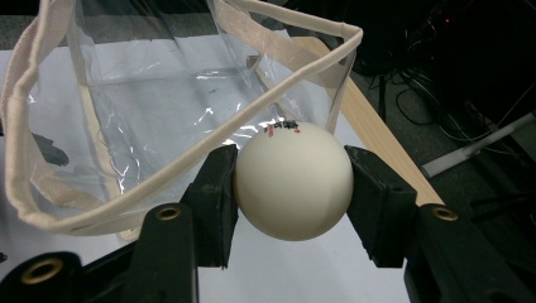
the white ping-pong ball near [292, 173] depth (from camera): 8.0 centimetres
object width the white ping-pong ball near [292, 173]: 3.7 centimetres
